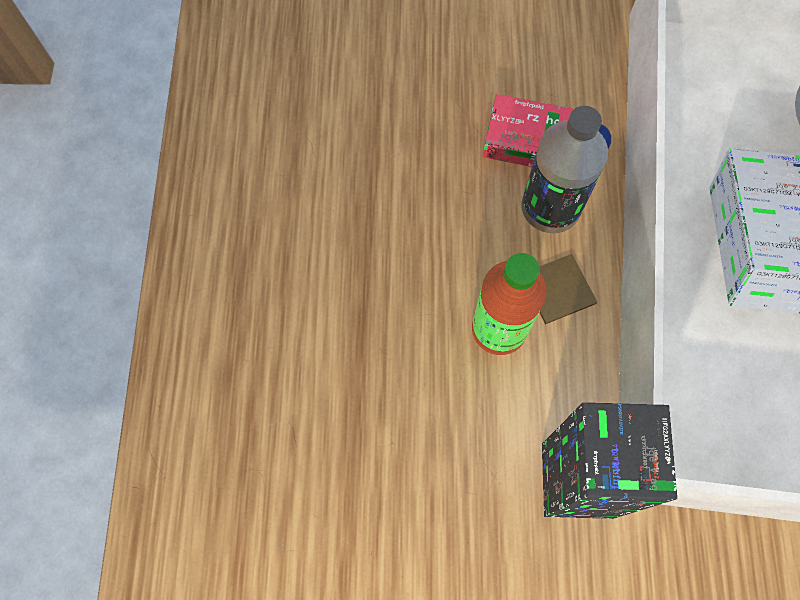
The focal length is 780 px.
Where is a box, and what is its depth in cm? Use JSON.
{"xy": [519, 128], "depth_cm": 89.1}
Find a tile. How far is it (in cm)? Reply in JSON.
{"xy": [564, 289], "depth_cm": 84.8}
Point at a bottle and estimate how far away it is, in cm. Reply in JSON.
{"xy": [565, 171], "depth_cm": 75.7}
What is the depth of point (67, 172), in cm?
187.4
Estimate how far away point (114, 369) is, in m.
1.71
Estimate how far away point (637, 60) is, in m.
0.91
